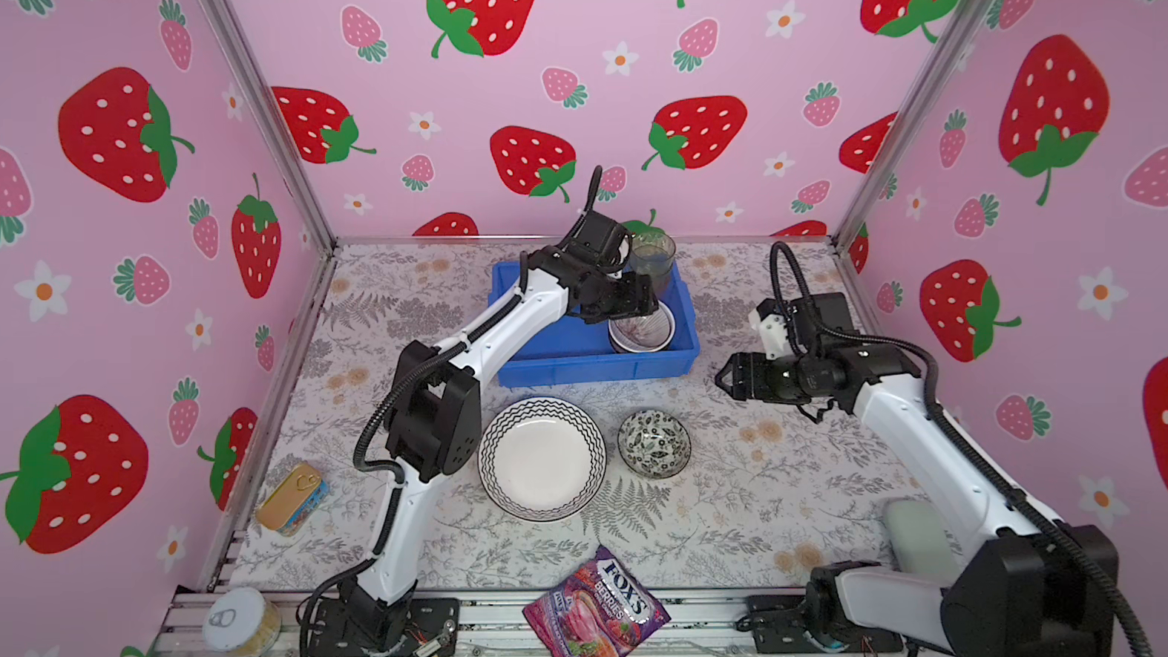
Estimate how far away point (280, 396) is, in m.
1.037
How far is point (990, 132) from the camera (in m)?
0.832
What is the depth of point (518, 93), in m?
1.009
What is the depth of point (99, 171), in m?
0.649
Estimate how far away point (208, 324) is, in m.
0.861
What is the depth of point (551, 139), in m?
1.086
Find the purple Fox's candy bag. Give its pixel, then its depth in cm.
(599, 613), 75.1 cm
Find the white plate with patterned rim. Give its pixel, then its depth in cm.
(541, 458), 89.5 cm
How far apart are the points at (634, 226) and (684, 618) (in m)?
0.771
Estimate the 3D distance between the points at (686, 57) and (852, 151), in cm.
41.9
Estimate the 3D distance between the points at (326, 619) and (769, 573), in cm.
64.2
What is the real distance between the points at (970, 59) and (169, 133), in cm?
126.6
